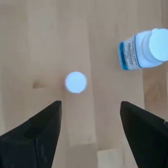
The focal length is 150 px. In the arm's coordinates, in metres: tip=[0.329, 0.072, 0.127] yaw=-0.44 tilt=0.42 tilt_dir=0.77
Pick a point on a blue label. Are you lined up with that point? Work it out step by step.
Blue label: at (130, 53)
Going straight down, the gripper lands at: (70, 96)
Gap right in the picture ≈ 0.082 m
Gap up in the picture ≈ 0.063 m
Picture right, in the arm's axes = (cos(yaw), sin(yaw)) = (cos(-0.44), sin(-0.44)) = (0.905, -0.426)
Picture up, in the arm's axes = (-sin(yaw), cos(yaw)) = (0.426, 0.905)
Move = gap right × picture right + gap up × picture up = 0.082 × (0.905, -0.426) + 0.063 × (0.426, 0.905) = (0.101, 0.022) m
Goal = tip + move = (0.329, 0.072) + (0.101, 0.022) = (0.430, 0.094) m
Distance to move = √(0.101² + 0.022²) = 0.103 m
Lined up (within 0.02 m)? 0.103 ≥ 0.02, so no
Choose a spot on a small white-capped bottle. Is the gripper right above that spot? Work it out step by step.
Small white-capped bottle: at (143, 50)
Going straight down, the gripper lands at: (70, 96)
Gap right in the picture ≈ 0.083 m
Gap up in the picture ≈ 0.060 m
Picture right, in the arm's axes = (cos(yaw), sin(yaw)) = (cos(-0.44), sin(-0.44)) = (0.905, -0.426)
Picture up, in the arm's axes = (-sin(yaw), cos(yaw)) = (0.426, 0.905)
Move = gap right × picture right + gap up × picture up = 0.083 × (0.905, -0.426) + 0.060 × (0.426, 0.905) = (0.101, 0.019) m
Goal = tip + move = (0.329, 0.072) + (0.101, 0.019) = (0.430, 0.091) m
Distance to move = √(0.101² + 0.019²) = 0.103 m
Lined up (within 0.02 m)? 0.103 ≥ 0.02, so no
